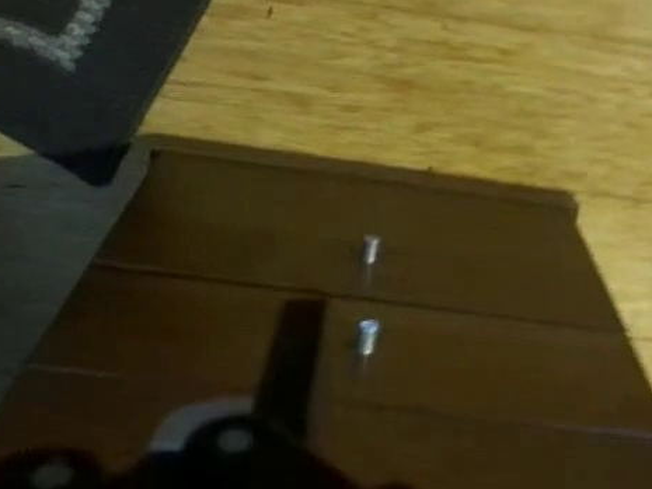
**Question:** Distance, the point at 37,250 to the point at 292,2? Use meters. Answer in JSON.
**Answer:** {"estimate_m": 0.329}

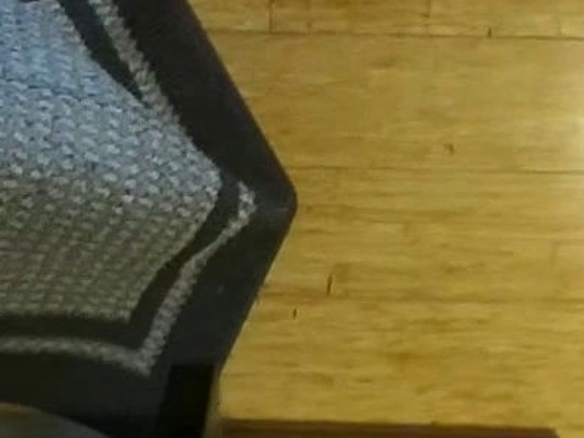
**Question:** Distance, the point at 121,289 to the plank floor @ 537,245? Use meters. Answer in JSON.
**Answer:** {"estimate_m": 0.444}

